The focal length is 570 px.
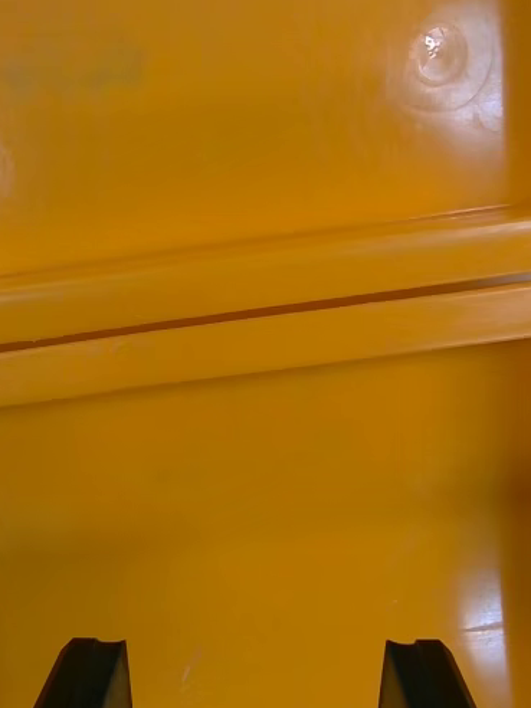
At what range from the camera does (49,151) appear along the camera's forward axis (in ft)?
0.682

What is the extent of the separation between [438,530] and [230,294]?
0.149 metres

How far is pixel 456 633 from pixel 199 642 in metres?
0.115

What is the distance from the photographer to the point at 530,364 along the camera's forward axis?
8.97 inches

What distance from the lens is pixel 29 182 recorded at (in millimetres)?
209

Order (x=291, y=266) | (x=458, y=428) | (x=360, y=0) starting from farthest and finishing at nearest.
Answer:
1. (x=458, y=428)
2. (x=360, y=0)
3. (x=291, y=266)

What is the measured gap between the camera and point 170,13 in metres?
0.201

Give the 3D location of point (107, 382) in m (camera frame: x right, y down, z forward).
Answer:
(-0.044, 0.008, 0.157)

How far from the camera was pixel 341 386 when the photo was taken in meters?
0.227

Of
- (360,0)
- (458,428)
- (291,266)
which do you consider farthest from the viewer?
(458,428)

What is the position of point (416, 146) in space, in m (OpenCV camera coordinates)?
(0.055, -0.076, 0.212)

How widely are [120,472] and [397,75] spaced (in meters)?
0.184

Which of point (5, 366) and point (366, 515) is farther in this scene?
point (366, 515)

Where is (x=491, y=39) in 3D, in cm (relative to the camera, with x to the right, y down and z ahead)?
(8.0, -11.2, 20.7)

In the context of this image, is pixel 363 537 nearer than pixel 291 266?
No

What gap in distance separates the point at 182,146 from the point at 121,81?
0.099 feet

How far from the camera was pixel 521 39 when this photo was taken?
0.207 meters

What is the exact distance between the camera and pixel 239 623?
242 mm

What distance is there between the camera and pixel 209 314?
0.155 meters

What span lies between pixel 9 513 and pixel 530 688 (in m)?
0.246

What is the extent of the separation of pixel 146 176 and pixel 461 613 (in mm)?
225

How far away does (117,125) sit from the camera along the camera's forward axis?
20.7cm

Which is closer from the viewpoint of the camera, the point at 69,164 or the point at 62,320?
the point at 62,320
